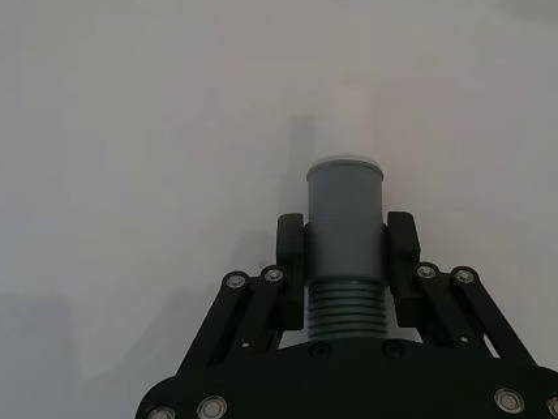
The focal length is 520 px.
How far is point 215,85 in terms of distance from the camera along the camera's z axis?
0.208m

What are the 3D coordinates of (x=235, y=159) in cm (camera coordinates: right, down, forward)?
(-1.6, -1.9, 19.7)

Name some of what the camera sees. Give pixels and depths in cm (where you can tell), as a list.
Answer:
- table [107,120]
- cuff [344,200]: 16.0 cm

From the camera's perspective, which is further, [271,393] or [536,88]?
[536,88]

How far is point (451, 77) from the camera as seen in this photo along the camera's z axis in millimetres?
187

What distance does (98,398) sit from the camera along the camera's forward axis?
0.171 m

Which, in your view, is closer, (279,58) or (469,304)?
(469,304)

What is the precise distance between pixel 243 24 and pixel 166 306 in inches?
4.73

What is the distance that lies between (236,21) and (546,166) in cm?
13.9

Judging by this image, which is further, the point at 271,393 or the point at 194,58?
the point at 194,58

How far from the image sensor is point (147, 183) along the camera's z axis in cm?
19.6

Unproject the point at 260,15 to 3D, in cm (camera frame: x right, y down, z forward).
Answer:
(-0.8, -8.4, 21.8)

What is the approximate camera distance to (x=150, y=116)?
0.206 m

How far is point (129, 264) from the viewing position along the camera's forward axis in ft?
0.610

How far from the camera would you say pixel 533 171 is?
172mm

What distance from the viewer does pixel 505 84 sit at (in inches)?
7.26

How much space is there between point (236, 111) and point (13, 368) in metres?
0.116
